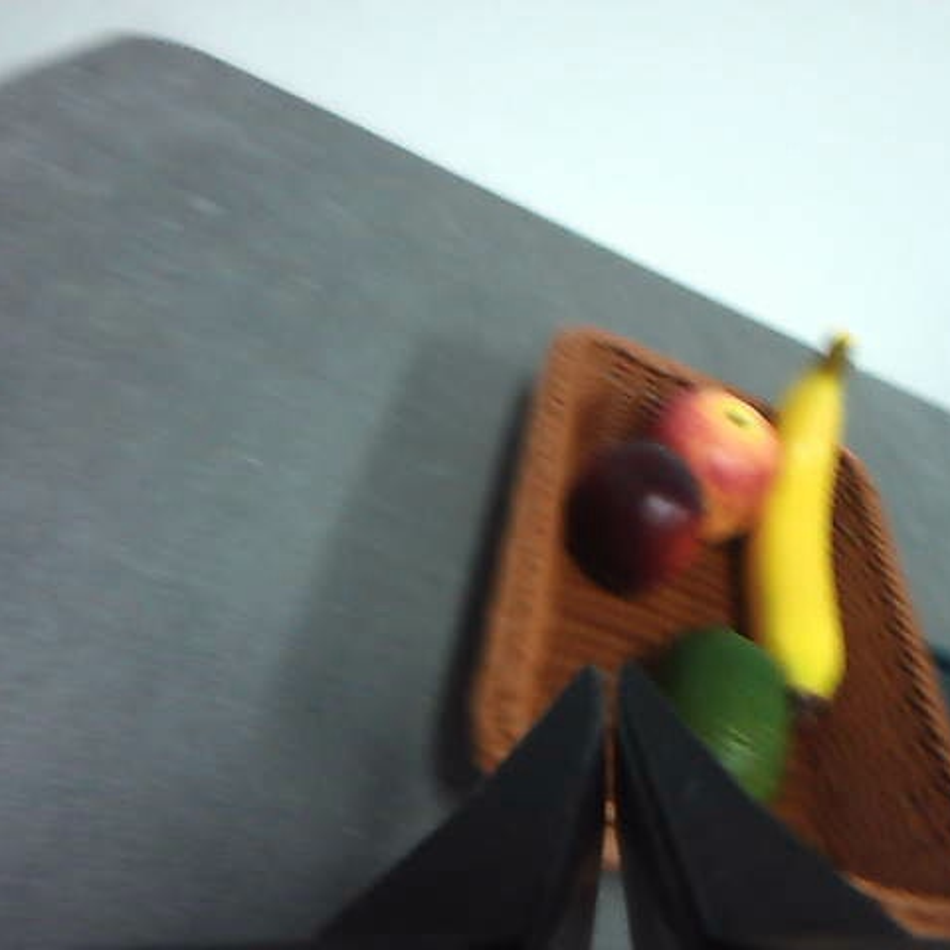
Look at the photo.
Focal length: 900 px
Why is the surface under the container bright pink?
The surface isn't pink; it's gray.
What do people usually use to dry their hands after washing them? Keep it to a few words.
A towel
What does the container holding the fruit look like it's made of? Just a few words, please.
Woven wicker or rattan
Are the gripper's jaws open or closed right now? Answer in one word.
Closed
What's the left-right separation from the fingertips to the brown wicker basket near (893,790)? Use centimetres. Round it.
11 right
